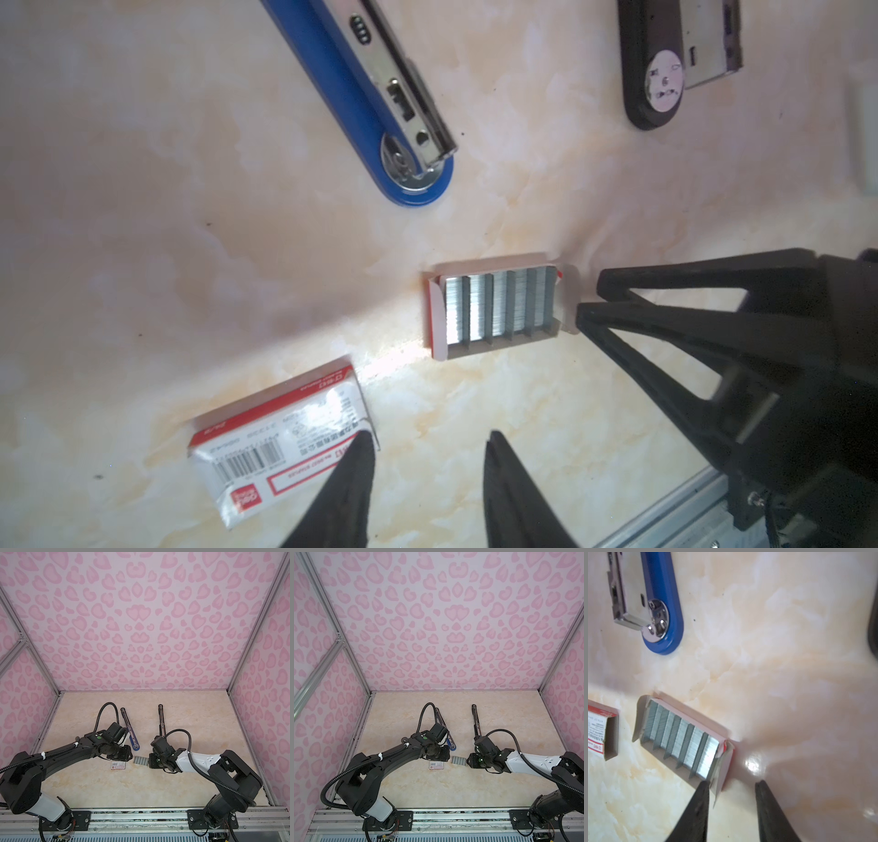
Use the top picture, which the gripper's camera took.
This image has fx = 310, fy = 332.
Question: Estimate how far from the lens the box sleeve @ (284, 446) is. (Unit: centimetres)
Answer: Looks like 13.3 centimetres.

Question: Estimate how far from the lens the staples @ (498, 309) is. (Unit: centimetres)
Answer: Looks like 16.7 centimetres.

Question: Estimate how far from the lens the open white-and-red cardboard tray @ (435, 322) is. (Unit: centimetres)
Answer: Looks like 15.3 centimetres.

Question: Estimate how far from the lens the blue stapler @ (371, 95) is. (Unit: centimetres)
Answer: Looks like 10.9 centimetres.

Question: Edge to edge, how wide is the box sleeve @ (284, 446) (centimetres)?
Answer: Around 4.0 centimetres across.

